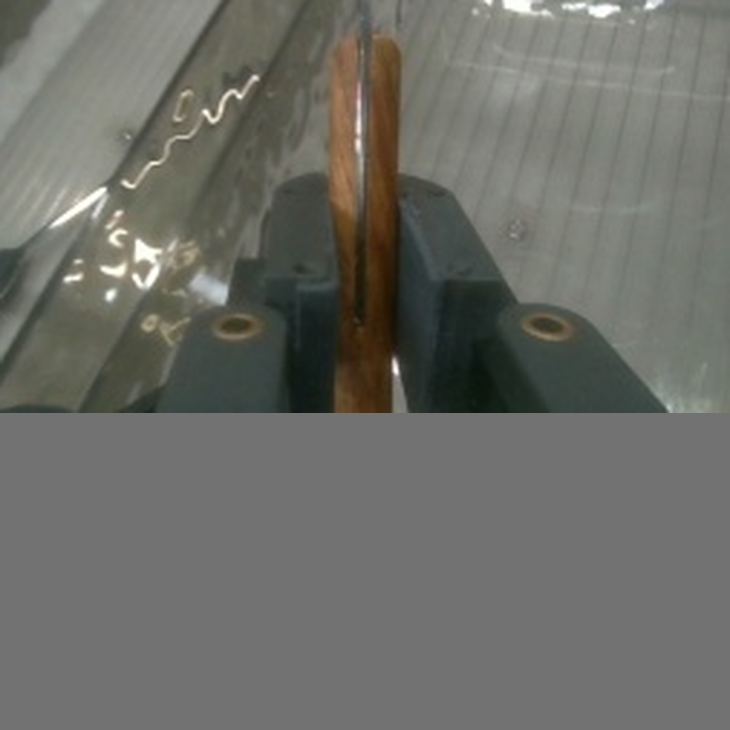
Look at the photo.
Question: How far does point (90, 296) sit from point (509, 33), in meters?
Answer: 0.201 m.

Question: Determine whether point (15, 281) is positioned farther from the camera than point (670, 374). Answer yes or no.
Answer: Yes.

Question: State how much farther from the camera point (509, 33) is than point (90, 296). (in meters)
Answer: 0.105 m.

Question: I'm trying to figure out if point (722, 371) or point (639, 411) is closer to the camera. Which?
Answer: Point (639, 411).

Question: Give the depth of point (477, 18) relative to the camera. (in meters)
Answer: 0.283 m.

